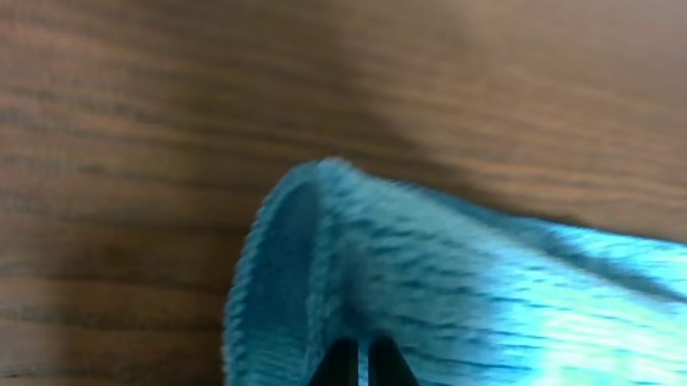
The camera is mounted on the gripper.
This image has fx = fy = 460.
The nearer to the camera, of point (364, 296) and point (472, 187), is point (364, 296).
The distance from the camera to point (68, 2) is 4.3 in.
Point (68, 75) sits 4.2 in from the camera.
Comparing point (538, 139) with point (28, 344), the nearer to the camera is point (28, 344).
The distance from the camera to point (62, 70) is 4.2 in.
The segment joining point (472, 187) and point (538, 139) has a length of 1.6 in.
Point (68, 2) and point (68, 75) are 0.7 in apart.
